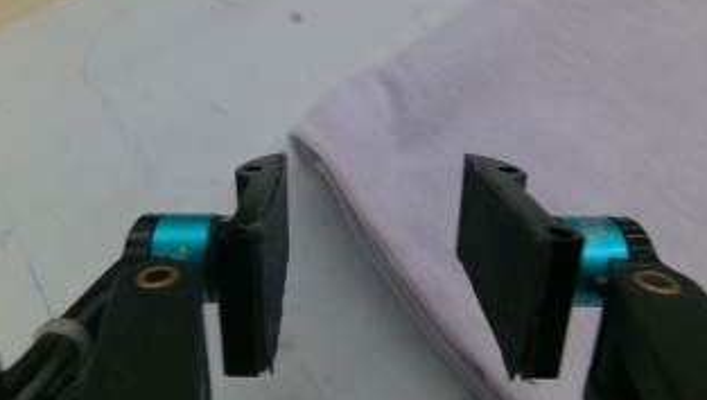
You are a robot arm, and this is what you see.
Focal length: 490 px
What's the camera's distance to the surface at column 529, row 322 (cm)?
7.7 cm.

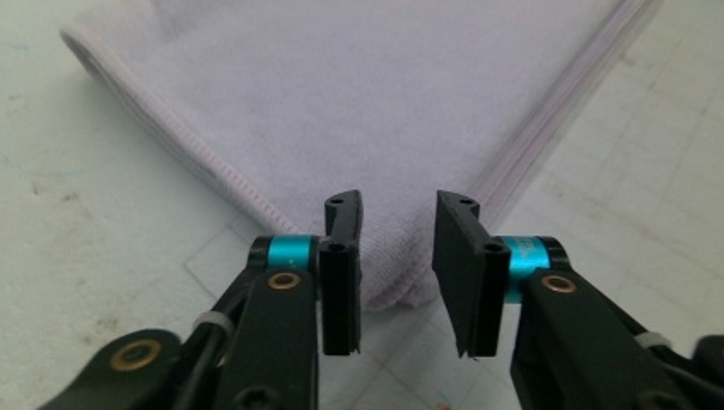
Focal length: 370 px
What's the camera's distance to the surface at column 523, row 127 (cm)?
16.1 cm.

